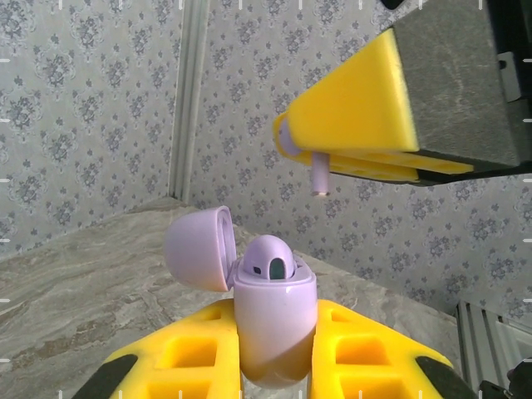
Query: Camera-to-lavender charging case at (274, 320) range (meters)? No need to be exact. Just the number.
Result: 0.07
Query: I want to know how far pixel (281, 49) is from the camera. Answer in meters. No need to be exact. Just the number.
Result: 0.69
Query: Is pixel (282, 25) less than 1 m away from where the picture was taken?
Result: yep
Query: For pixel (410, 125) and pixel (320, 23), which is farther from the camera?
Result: pixel (320, 23)
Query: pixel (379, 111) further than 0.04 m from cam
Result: yep
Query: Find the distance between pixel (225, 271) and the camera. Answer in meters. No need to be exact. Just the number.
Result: 0.08
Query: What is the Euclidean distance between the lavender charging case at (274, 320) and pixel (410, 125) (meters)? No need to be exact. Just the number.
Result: 0.06
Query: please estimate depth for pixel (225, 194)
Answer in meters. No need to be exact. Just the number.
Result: 0.86
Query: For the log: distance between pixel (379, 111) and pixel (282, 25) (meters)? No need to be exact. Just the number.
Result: 0.67
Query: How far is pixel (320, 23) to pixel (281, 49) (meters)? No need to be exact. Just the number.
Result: 0.09
